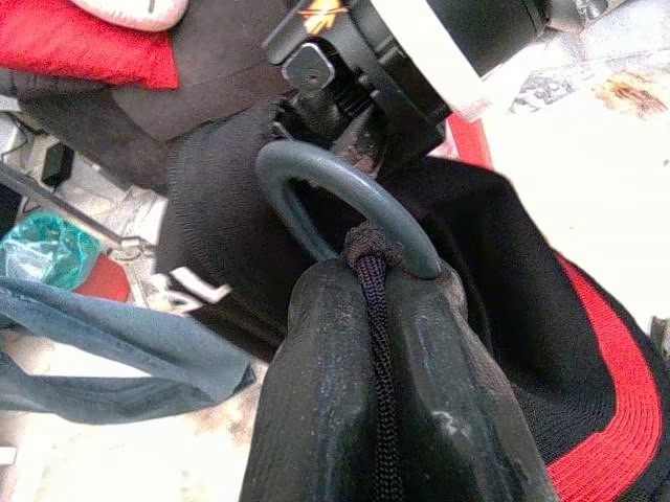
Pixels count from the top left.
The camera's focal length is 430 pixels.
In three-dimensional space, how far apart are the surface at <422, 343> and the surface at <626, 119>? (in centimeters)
107.5 centimeters
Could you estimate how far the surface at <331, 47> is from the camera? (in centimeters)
12.7 centimeters
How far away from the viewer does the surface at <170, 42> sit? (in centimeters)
88.3 centimeters
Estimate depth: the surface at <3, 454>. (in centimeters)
95.5 centimeters
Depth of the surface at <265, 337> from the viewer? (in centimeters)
16.8 centimeters
